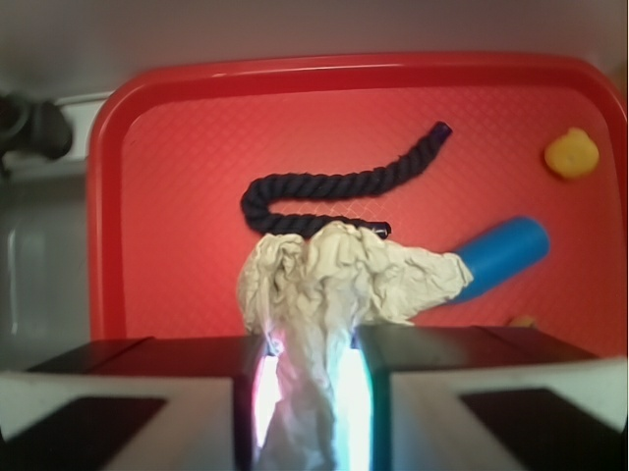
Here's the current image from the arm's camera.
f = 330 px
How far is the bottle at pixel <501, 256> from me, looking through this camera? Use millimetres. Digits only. 208
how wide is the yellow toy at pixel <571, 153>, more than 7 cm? no
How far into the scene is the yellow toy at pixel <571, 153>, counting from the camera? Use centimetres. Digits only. 22.2
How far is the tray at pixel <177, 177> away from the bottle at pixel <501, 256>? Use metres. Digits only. 0.235
